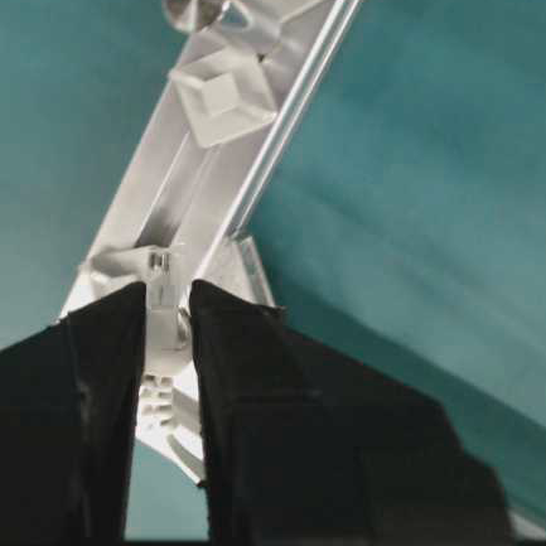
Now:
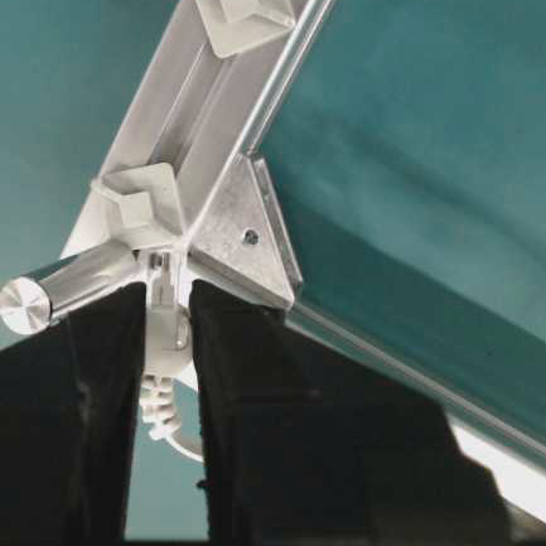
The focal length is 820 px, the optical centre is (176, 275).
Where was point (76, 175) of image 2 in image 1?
[70, 249]
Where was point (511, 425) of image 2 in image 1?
hidden
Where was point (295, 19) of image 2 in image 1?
[277, 111]
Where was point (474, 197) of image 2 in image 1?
[457, 274]
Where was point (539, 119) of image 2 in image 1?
[519, 199]
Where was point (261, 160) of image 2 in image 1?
[249, 239]
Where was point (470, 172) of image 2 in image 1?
[453, 250]
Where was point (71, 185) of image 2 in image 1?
[65, 258]
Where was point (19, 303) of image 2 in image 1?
hidden
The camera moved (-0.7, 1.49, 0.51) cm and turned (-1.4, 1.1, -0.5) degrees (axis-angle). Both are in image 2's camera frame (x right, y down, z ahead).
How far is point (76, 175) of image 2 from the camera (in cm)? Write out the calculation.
Match in image 1: (70, 249)
Lens distortion: small
Corrected for the turn = (70, 249) rotated by (1.4, -1.1, 0.5) degrees = (54, 228)
Parallax in y = 228 - 175 = 53 px
Pixels from centre = 228 - 275 = -47 px
Depth = (focal length * move down - pixels from centre * move ahead) / parallax = (820 * 1.49 - (-47) * 0.51) / 53 = (1221.8 - (-23.97)) / 53 = 1245.77 / 53 = 23.5 cm
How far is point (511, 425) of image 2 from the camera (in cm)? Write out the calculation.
Match in image 1: hidden, so can't triangulate
Estimated depth ≈ 20.7 cm
